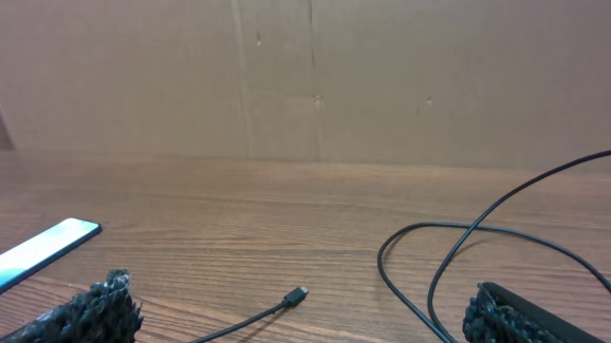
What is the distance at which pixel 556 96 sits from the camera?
50.5 cm

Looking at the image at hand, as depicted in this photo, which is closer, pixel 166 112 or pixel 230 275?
pixel 230 275

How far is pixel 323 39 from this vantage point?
57.1cm

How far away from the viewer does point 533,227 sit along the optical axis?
41.3cm

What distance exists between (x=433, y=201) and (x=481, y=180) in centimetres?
10.5

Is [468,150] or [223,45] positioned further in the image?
[223,45]

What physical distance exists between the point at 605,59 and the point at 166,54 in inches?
28.16

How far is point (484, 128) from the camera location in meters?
0.551

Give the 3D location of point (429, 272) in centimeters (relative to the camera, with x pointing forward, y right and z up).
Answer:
(35.9, 13.1, -10.7)

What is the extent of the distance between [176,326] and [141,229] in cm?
20.8

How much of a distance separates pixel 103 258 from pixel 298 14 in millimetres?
463

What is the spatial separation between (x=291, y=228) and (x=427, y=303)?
0.198 m

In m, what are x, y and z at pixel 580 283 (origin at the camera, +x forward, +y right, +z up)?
(0.328, 0.268, -0.109)

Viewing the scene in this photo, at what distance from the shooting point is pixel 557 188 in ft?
1.616

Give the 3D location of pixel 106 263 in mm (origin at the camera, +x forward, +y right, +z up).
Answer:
(423, -246, -114)

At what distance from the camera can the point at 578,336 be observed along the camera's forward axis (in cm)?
6.3

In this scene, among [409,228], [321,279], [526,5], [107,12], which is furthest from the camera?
[107,12]

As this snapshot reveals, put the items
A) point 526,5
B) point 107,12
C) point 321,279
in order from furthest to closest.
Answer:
point 107,12
point 526,5
point 321,279

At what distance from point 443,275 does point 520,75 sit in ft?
1.133

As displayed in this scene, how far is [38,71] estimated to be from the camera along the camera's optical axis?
76.5cm

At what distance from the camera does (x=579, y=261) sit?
35.3 centimetres

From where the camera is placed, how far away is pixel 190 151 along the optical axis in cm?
73.5

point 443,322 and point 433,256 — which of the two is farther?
point 433,256
